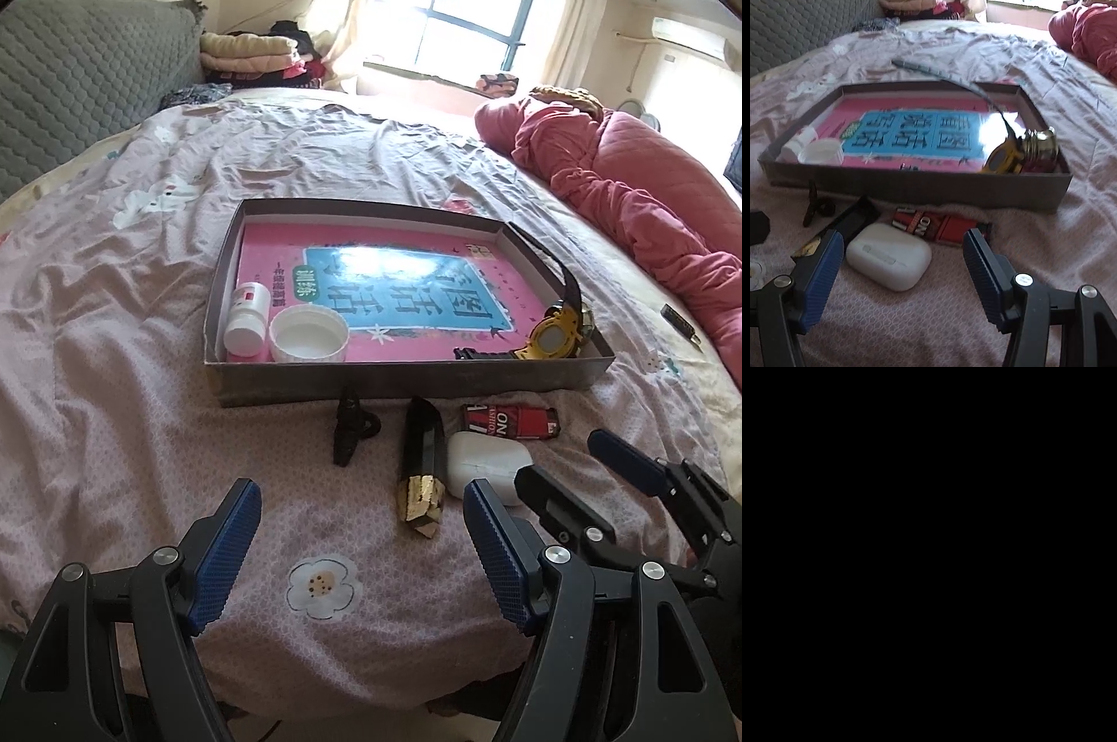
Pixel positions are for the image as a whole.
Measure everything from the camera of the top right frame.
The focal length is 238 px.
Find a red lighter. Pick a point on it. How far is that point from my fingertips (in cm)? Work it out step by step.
Where the fingertips would meet: pixel (906, 237), depth ≈ 12.9 cm
Red lighter: pixel (938, 222), depth ≈ 18.1 cm
Forward = object depth - fingertip depth = 18.1 - 12.9 = 5.2 cm
Right of the fingertips ≈ 2.5 cm
Down from the fingertips ≈ 0.3 cm
Straight-line distance = √(forward² + right² + down²) = √(5.2² + 2.5² + 0.3²) = 5.8 cm
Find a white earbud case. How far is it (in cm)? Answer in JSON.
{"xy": [890, 255], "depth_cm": 14.8}
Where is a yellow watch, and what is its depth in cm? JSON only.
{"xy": [1004, 159], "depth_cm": 17.8}
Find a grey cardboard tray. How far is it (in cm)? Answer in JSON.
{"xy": [919, 186], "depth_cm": 18.8}
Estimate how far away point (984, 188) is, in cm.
17.6
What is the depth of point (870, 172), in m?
0.190
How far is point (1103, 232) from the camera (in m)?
0.139
